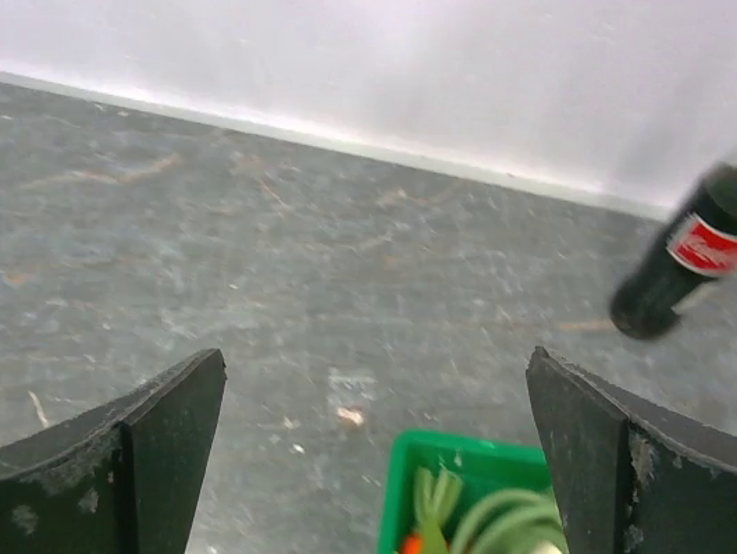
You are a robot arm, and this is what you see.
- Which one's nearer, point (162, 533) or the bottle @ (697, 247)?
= point (162, 533)
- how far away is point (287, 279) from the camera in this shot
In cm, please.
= 56.3
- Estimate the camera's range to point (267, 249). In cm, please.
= 58.3
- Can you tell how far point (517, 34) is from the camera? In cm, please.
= 51.7
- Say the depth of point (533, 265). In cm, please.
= 57.1
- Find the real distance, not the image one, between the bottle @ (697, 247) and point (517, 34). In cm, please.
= 25.9
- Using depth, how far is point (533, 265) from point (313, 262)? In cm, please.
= 23.1
